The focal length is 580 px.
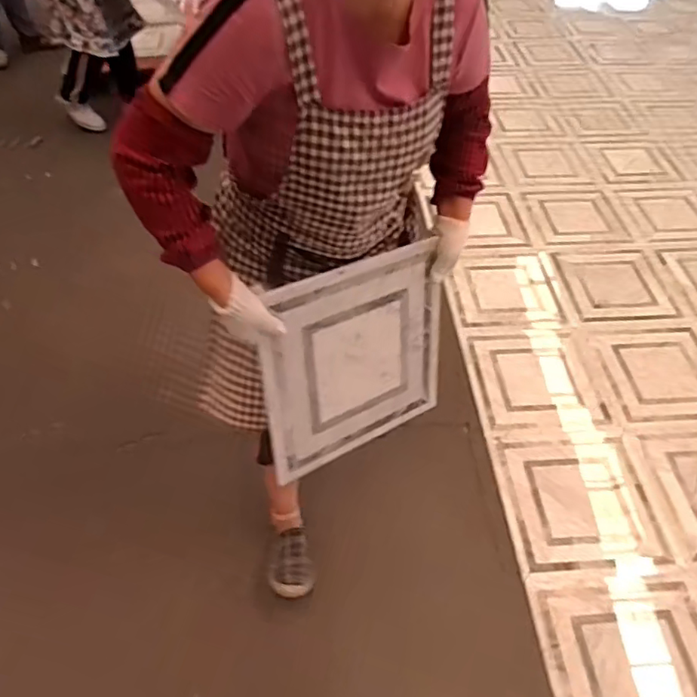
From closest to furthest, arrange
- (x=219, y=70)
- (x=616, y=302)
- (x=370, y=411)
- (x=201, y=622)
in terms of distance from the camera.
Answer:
1. (x=219, y=70)
2. (x=370, y=411)
3. (x=201, y=622)
4. (x=616, y=302)

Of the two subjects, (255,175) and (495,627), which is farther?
(495,627)

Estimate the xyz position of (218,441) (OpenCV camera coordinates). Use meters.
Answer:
(-0.535, 0.383, 2.391)

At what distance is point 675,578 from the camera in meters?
1.40

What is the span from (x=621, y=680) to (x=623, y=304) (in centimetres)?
124.9

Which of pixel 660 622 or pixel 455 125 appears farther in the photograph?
pixel 660 622

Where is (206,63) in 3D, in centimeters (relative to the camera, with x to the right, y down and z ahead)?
(-17.5, -35.0, 71.5)

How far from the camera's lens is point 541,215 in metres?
2.39

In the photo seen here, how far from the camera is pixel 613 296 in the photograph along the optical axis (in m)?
2.08

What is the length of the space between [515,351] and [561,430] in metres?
0.33

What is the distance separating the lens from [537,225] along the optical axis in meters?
2.35

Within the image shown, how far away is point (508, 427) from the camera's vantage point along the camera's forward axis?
1673 mm

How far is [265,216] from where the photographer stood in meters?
0.97

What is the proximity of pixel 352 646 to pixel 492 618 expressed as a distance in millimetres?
321

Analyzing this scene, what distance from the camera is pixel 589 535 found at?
1.46m

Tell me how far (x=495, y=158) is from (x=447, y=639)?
2163mm

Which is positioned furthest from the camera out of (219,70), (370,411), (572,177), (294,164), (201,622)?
(572,177)

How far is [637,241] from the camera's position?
2264 mm

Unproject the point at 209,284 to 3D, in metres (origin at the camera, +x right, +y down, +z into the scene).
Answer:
(-0.209, -0.096, 0.873)

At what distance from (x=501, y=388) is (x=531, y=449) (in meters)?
0.23

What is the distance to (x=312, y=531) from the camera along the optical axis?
1372 mm

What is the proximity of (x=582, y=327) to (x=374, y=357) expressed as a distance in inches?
45.30

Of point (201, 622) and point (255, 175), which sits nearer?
point (255, 175)
